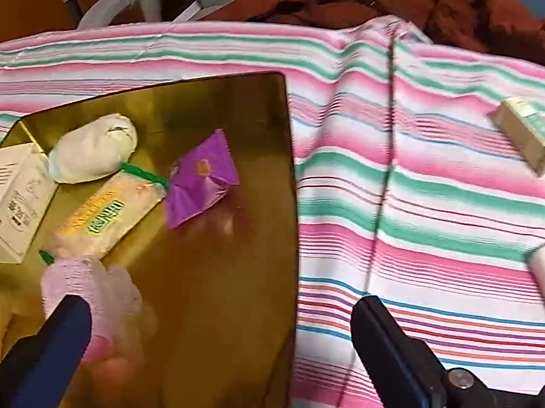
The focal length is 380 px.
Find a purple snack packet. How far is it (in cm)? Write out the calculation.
Position in the image: (199, 185)
Opposite edges: (165, 206), (230, 155)
Apparent size = √((230 - 165)² + (206 - 155)²) = 83 px
True size ≈ 5.9 cm
Distance = focal length × true size / apparent size = 380 × 5.9 / 83 = 27.0 cm
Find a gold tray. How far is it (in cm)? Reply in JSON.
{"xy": [221, 317], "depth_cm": 22.6}
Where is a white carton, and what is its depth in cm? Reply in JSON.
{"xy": [8, 204], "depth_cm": 27.5}
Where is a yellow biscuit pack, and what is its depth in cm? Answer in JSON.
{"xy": [110, 216], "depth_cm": 26.6}
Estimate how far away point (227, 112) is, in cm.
32.6
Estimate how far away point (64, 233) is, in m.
0.27
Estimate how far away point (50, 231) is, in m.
0.30
